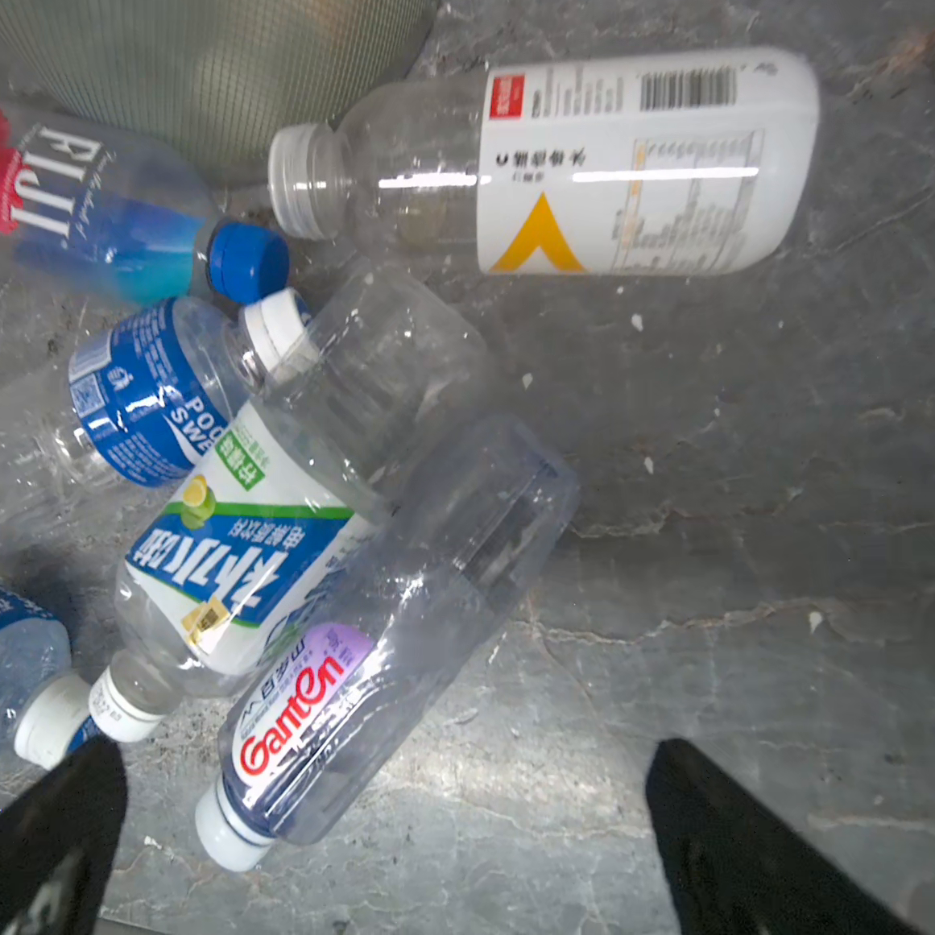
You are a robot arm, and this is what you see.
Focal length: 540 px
How far is the white cap at [237, 846] displaced vertically from the end effector's aim, in the end effector frame? Report lengths in centimeters. Round it.
=> down: 12
Say whether the arm needs to shift left or right to align with the white cap at [237, 846].
=> left
How far does the arm still need to advance before the fingertips are even with the white cap at [237, 846]? Report lengths in centimeters. Round it.
=> 5
